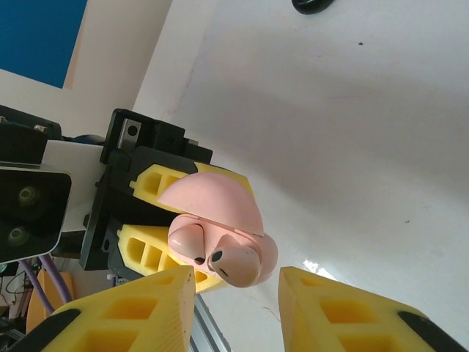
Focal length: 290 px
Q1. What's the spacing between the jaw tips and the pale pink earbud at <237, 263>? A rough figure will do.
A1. 2 cm

